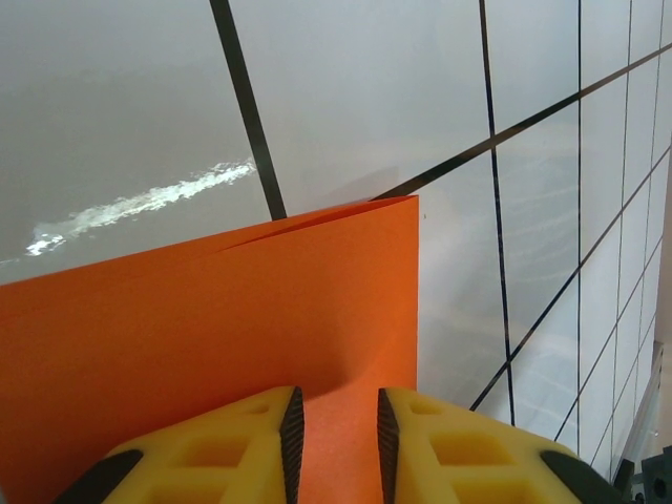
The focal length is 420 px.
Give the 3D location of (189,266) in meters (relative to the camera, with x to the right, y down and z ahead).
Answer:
(-0.026, 0.002, 0.074)

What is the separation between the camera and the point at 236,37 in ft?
0.252

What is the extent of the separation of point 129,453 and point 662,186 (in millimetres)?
523

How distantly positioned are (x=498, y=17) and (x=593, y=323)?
23.6cm

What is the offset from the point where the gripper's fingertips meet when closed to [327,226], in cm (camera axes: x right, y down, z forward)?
(-0.3, -4.1, 0.1)

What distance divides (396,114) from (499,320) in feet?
0.350

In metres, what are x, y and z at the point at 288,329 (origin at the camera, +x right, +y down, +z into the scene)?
(-0.010, 0.016, 0.091)

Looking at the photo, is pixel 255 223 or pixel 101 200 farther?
pixel 255 223

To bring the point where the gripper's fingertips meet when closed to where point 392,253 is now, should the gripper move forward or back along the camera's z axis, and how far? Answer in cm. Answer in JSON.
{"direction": "forward", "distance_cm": 1.7}

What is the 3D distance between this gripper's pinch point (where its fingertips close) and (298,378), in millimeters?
11

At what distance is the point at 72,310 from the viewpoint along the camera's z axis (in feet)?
0.204

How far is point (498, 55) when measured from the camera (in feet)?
0.481

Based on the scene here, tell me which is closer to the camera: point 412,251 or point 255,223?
point 255,223

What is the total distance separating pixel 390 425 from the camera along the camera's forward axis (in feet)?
0.254

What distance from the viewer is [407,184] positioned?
4.69 inches

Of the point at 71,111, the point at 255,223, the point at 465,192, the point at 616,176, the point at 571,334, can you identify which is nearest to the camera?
the point at 71,111

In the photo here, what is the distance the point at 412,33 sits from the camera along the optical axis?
11.2 centimetres

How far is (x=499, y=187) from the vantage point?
161mm

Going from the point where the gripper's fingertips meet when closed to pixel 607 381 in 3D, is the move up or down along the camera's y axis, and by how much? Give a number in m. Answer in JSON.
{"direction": "down", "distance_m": 0.073}

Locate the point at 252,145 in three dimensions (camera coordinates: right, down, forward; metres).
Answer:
(-0.016, -0.022, 0.082)

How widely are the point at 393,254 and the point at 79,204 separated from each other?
0.074 m

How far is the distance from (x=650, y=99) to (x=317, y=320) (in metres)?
0.377

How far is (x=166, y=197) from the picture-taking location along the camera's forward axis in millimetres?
71

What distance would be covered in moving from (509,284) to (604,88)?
0.152 meters

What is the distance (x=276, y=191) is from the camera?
0.088 metres

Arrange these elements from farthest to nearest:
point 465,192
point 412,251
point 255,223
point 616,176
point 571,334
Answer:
point 616,176 > point 571,334 > point 465,192 > point 412,251 > point 255,223

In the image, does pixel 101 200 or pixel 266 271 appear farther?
pixel 266 271
